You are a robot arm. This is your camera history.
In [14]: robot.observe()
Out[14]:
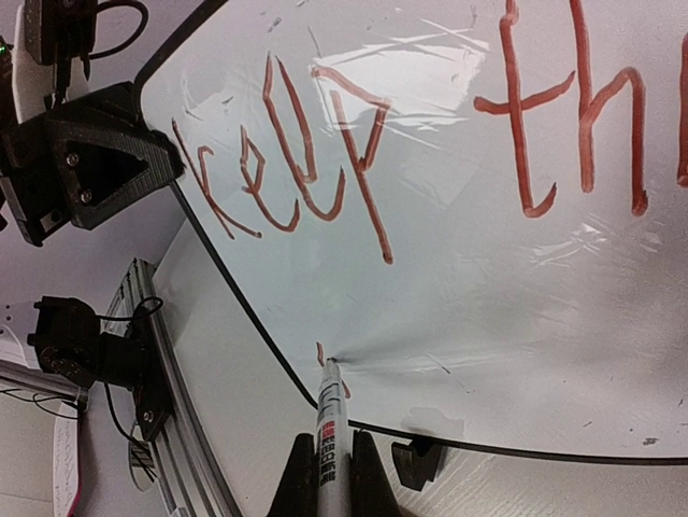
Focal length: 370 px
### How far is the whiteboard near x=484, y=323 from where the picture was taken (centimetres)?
11.0

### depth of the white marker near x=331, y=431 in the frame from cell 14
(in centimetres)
10.0

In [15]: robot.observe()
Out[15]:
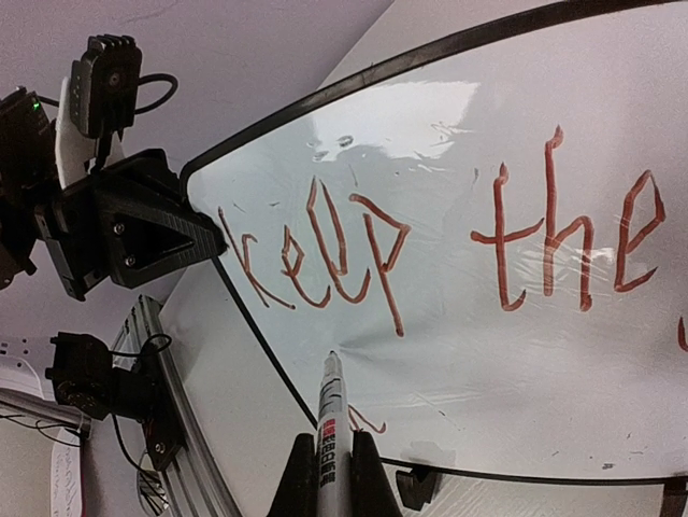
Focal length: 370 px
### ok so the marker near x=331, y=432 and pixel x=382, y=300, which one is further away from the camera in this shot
pixel x=382, y=300

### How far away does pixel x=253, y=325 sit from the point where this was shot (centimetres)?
20.4

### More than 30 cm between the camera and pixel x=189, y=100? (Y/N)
Y.

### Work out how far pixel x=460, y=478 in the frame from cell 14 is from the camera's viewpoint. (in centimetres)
17.0

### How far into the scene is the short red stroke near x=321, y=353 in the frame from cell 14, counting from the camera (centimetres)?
17.2

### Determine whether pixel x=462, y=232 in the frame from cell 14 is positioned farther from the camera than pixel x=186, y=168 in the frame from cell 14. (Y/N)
N.

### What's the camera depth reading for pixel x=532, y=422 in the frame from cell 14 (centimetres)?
12.3

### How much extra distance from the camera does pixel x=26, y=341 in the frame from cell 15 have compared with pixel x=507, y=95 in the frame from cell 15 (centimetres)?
23.4

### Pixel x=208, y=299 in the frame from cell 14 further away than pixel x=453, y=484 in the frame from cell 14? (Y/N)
Y.

